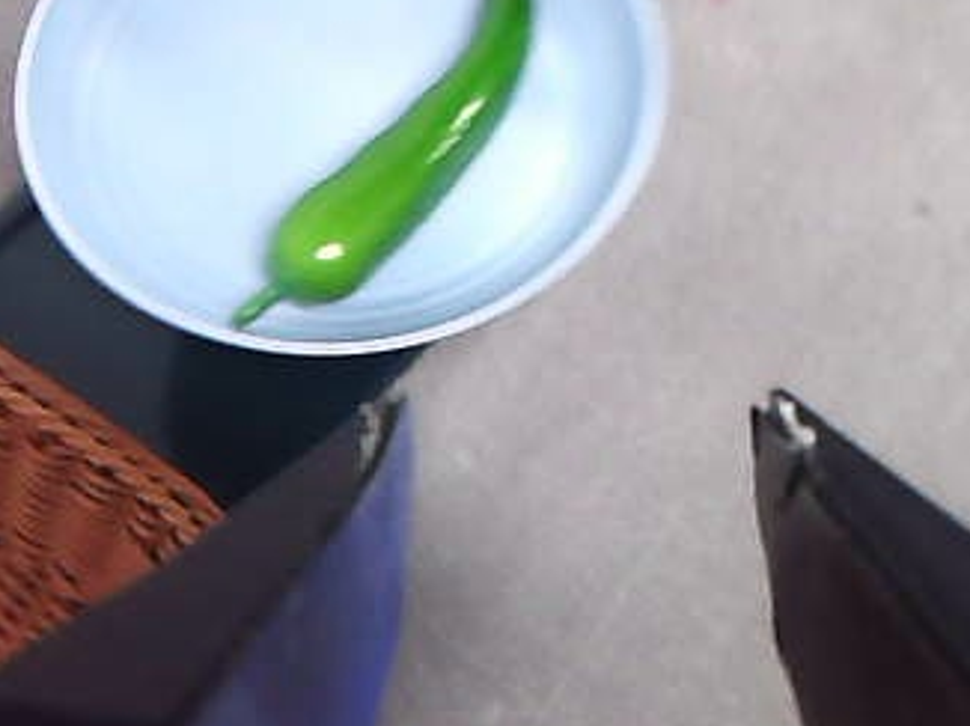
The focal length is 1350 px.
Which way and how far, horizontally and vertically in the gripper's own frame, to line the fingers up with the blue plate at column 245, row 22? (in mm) You'd move 131 millimetres left and 57 millimetres down.
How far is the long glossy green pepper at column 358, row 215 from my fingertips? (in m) Roughly 0.336 metres.
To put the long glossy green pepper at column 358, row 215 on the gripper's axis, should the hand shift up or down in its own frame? It's down.
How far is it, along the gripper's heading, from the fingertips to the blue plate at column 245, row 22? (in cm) Around 38.7 centimetres forward.
